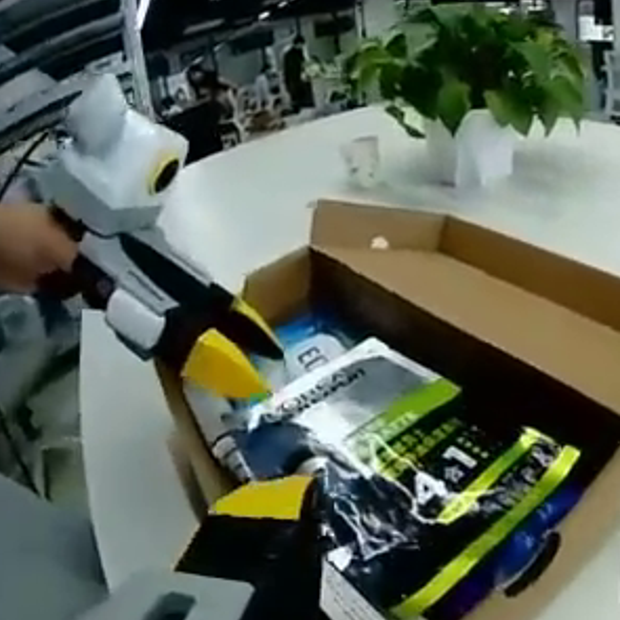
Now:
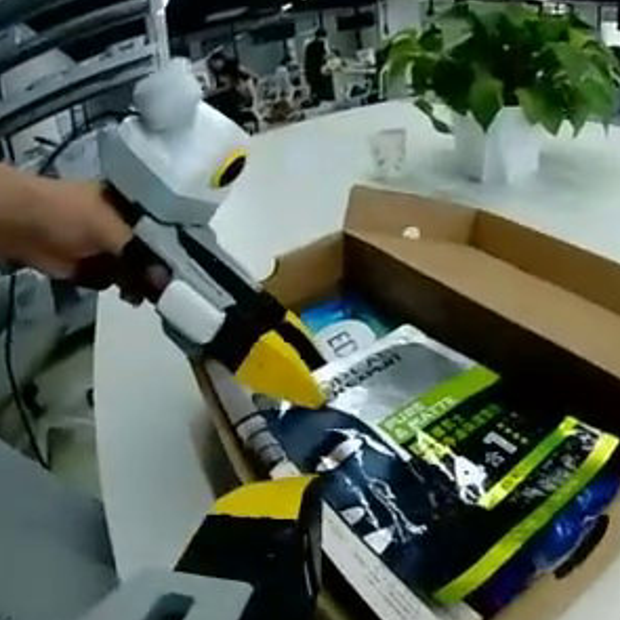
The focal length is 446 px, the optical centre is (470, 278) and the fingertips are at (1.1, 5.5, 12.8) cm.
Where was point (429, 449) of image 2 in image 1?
[389, 465]
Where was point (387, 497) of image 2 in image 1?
[350, 514]
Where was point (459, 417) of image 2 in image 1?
[419, 432]
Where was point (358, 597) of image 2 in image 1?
[323, 613]
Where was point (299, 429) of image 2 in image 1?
[265, 447]
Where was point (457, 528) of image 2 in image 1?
[416, 544]
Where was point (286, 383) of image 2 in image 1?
[231, 382]
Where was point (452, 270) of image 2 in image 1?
[414, 282]
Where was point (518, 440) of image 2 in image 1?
[478, 454]
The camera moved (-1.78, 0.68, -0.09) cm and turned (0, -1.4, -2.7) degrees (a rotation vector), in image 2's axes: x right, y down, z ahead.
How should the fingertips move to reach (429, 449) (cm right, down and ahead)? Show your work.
In image 1: (389, 465)
Lens distortion: too large to triangulate
Estimated depth ≈ 19.3 cm
Right of the camera ≈ -1.9 cm
Down from the camera ≈ 7.8 cm
Offset = (right, down, depth) - fingertips = (-1.9, 7.8, 19.3) - (1.1, 5.5, 12.8) = (-3.0, 2.3, 6.5) cm
Between the fingers? no
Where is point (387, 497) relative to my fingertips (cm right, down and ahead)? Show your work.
In image 1: (350, 514)
Lens distortion: too large to triangulate
Estimated depth ≈ 16.8 cm
Right of the camera ≈ -3.5 cm
Down from the camera ≈ 9.2 cm
Offset = (right, down, depth) - fingertips = (-3.5, 9.2, 16.8) - (1.1, 5.5, 12.8) = (-4.6, 3.7, 4.0) cm
Between the fingers? no
